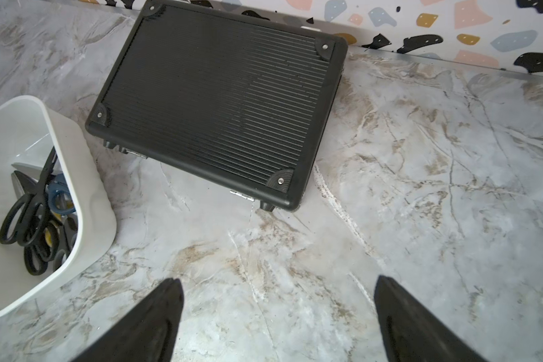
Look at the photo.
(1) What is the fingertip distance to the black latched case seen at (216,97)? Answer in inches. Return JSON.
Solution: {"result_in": 9.1}
